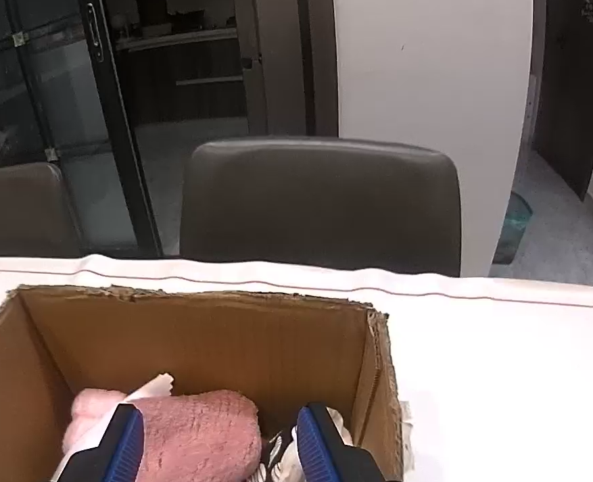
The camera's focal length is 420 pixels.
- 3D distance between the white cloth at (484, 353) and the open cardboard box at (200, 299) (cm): 29.7
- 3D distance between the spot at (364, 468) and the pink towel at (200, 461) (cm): 16.0
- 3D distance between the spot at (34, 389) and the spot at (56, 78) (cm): 143.6
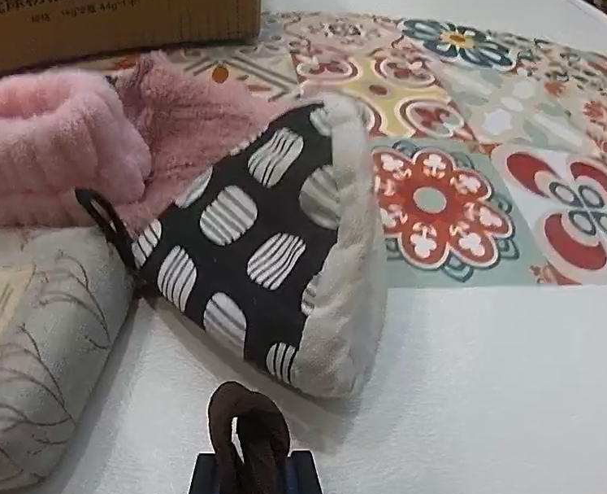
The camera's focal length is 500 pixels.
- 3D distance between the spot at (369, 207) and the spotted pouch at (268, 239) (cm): 3.1
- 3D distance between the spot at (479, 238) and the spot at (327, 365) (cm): 11.5
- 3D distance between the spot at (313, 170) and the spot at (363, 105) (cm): 14.7
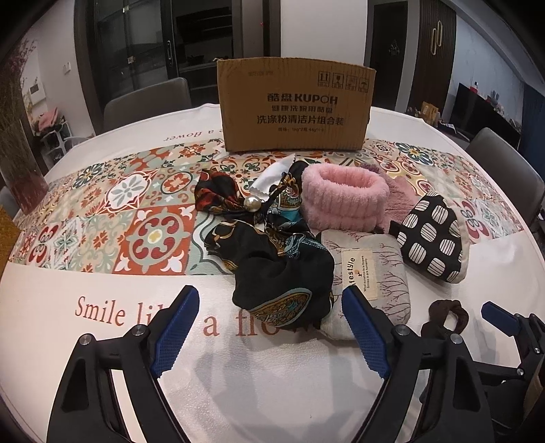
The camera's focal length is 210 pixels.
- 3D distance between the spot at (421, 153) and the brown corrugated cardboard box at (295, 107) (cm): 32.0
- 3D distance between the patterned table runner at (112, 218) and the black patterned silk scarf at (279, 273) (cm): 24.9
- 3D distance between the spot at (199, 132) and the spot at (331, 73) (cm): 29.5
